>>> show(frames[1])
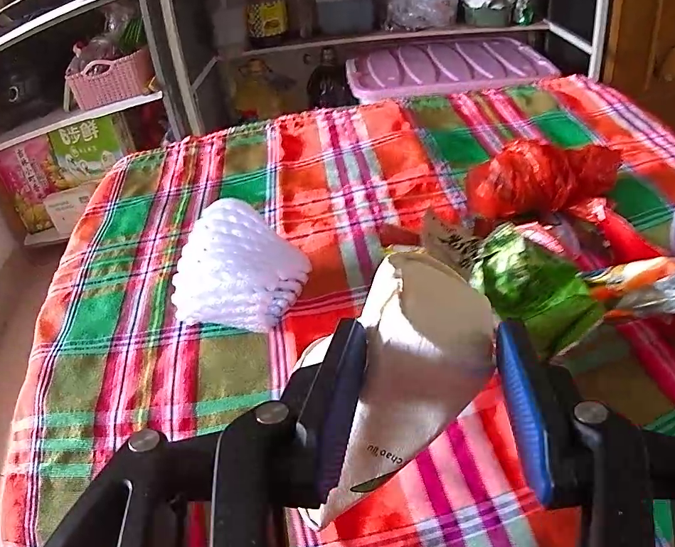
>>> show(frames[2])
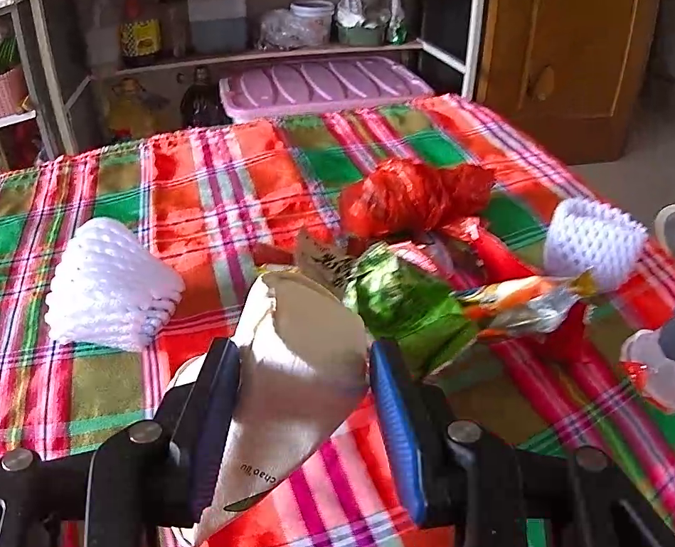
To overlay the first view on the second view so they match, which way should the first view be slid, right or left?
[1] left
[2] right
1
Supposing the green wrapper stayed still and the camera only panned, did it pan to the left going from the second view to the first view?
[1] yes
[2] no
1
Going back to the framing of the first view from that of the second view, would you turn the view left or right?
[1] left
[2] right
1
